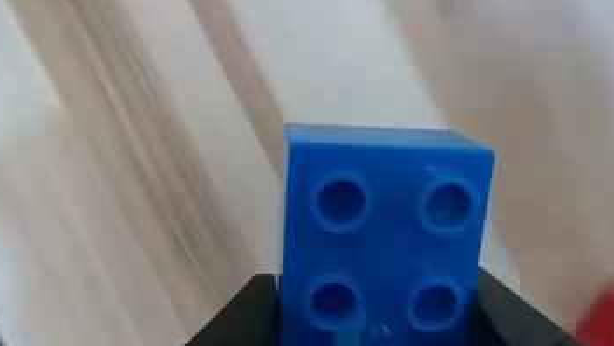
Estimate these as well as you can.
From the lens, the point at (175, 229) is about 0.151 m away.
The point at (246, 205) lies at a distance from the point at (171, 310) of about 0.037 m.
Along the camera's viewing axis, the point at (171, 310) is 0.154 m out.
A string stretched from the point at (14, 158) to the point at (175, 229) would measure 0.049 m.
